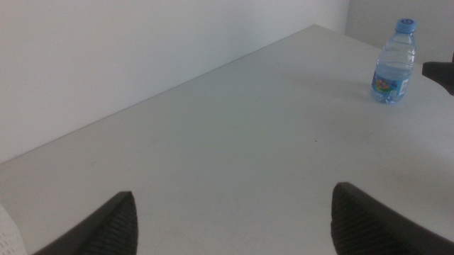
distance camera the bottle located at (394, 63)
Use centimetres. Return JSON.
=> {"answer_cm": 58.9}
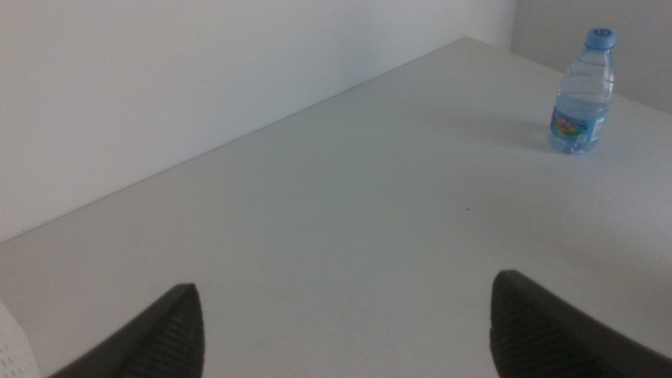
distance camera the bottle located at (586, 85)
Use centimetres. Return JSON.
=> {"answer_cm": 58.4}
